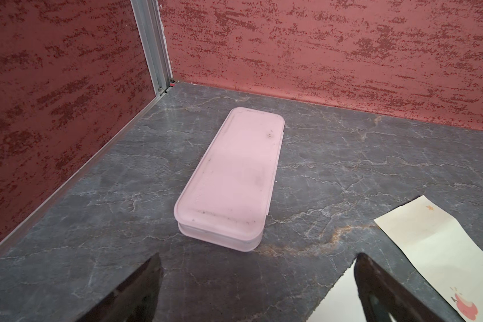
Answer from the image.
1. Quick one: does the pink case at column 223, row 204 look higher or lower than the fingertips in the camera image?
In the camera image, the pink case at column 223, row 204 appears higher than the fingertips.
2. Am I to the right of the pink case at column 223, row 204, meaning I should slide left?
Yes.
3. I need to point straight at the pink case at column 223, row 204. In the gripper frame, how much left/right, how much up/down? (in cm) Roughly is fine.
Move 3 centimeters to the left and 4 centimeters down.
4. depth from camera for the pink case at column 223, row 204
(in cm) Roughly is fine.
It's roughly 19 centimeters from the lens.
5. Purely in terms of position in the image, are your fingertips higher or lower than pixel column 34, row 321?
In the image, the fingertips appear higher than pixel column 34, row 321.
